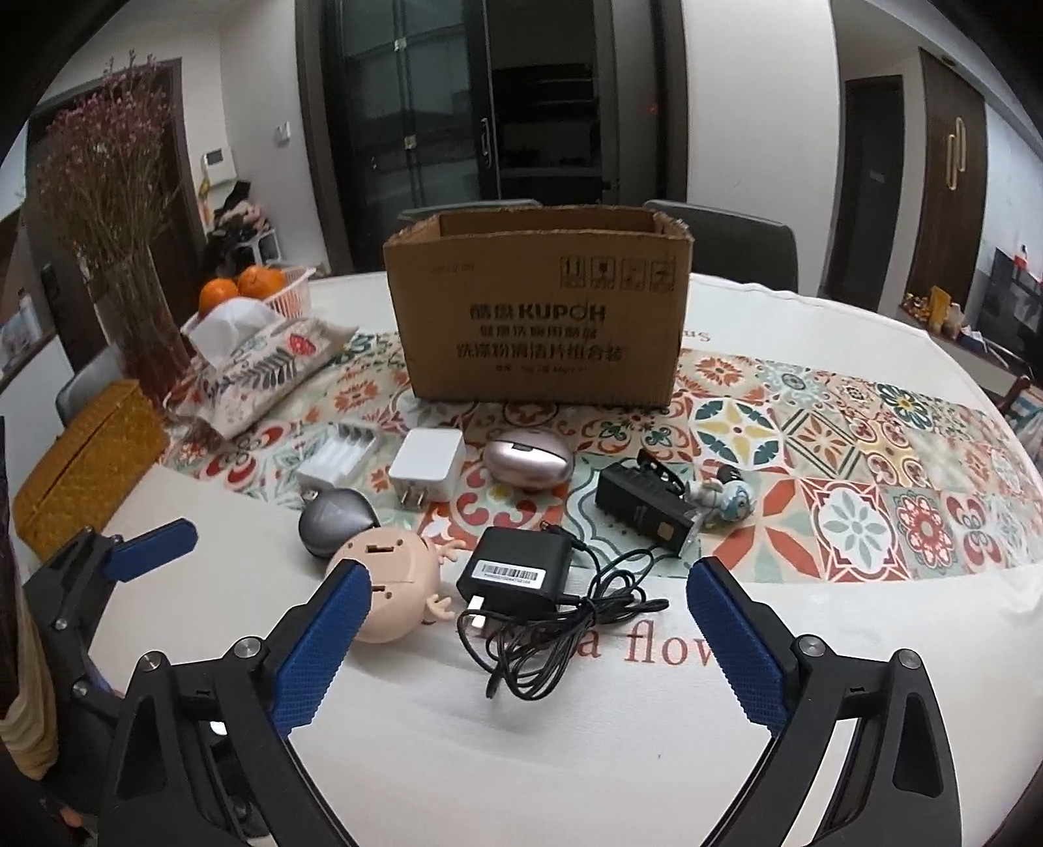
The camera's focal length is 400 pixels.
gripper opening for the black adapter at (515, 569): 2 in.
